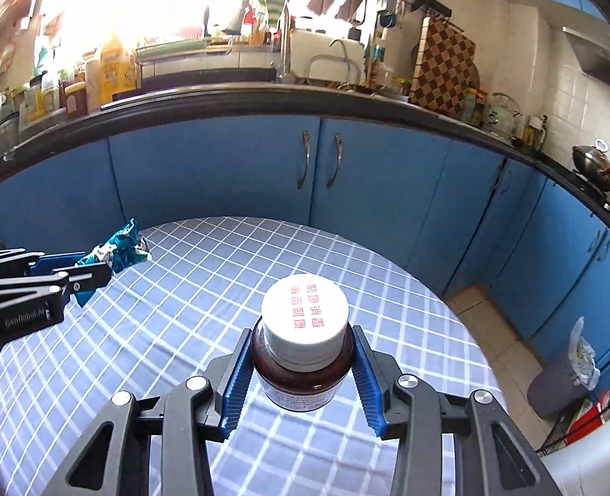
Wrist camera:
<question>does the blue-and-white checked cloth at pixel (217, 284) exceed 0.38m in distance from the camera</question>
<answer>no</answer>
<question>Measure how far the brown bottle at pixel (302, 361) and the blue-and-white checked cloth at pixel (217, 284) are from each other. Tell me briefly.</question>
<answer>roughly 0.217m</answer>
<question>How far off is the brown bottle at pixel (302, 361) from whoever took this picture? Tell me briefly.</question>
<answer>Roughly 0.080m from the viewpoint.</answer>
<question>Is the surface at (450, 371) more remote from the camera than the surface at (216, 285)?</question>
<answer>no</answer>
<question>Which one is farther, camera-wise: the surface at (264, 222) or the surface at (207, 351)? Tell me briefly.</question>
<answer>Probably the surface at (264, 222).</answer>
